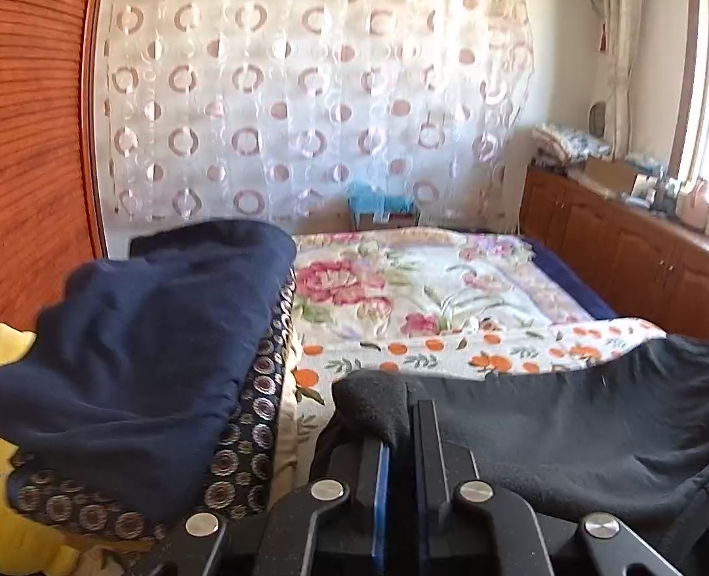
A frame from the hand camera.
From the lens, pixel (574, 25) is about 1.7 meters away.
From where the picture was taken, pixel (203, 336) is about 0.2 meters away.
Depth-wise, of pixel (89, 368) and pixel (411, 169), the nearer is pixel (89, 368).
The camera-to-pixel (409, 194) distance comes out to 2.0 meters.
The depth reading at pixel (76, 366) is 0.2 meters.
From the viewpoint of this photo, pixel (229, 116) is 1.7 meters away.
